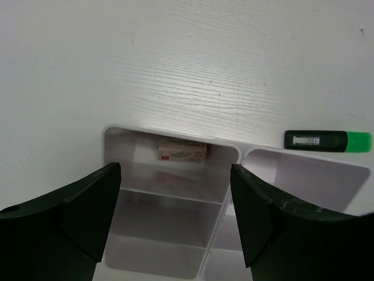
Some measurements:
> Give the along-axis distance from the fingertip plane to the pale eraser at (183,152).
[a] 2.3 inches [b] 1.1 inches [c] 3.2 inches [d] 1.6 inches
c
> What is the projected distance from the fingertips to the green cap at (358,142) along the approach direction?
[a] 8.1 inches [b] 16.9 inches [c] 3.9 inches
c
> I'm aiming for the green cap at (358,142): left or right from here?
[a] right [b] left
a
